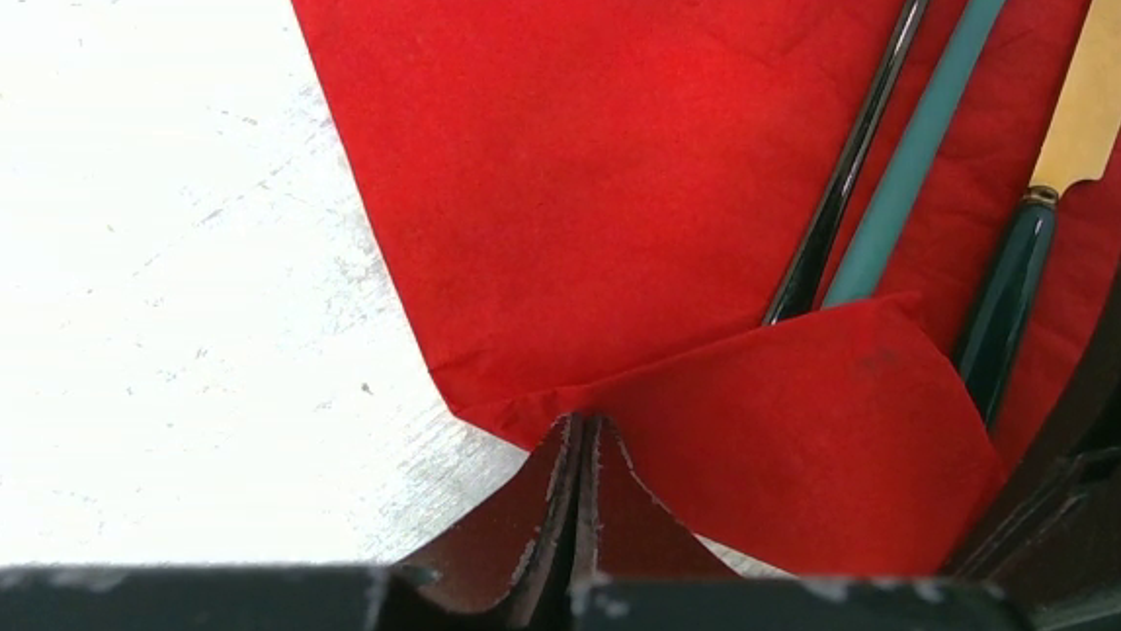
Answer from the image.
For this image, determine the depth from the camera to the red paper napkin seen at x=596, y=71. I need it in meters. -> The depth of the red paper napkin seen at x=596, y=71 is 0.157m.
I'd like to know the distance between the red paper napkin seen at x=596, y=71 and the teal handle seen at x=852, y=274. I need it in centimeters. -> Measured in 3D, the distance from the red paper napkin seen at x=596, y=71 to the teal handle seen at x=852, y=274 is 6.7cm.
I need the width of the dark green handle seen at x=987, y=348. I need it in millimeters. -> The true width of the dark green handle seen at x=987, y=348 is 11mm.
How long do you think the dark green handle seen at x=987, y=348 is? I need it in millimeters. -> Judging from the image, the dark green handle seen at x=987, y=348 is about 45mm long.
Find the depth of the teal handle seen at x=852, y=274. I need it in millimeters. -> Measured from the camera, the teal handle seen at x=852, y=274 is 156mm away.
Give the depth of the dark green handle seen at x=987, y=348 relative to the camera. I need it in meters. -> In camera coordinates, the dark green handle seen at x=987, y=348 has a depth of 0.154m.
